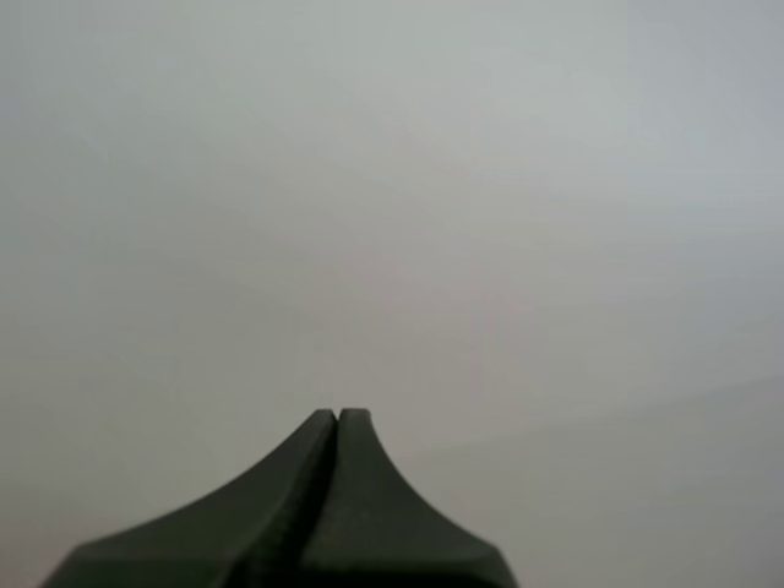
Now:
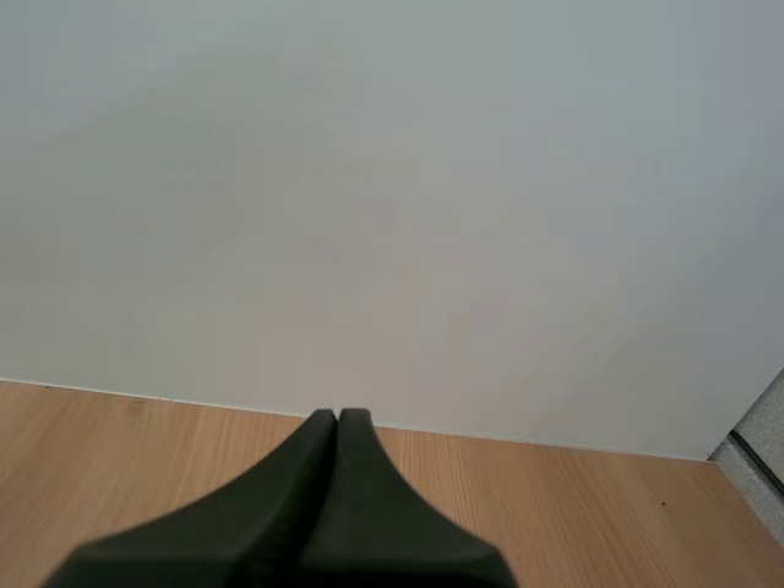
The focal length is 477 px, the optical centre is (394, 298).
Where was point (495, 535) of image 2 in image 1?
out of view
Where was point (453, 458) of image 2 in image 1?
out of view
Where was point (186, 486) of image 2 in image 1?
out of view
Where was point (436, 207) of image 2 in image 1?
out of view
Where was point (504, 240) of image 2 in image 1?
out of view
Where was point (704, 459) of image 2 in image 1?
out of view
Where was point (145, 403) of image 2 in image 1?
out of view
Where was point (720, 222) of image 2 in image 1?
out of view
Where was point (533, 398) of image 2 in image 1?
out of view
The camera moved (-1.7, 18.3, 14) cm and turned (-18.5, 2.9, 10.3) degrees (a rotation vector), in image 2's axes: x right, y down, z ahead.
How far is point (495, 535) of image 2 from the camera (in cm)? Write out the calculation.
In image 1: out of view, so can't triangulate
Estimated depth ~ 35.5 cm
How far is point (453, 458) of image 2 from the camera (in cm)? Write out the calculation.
In image 1: out of view, so can't triangulate
Estimated depth ~ 40.8 cm
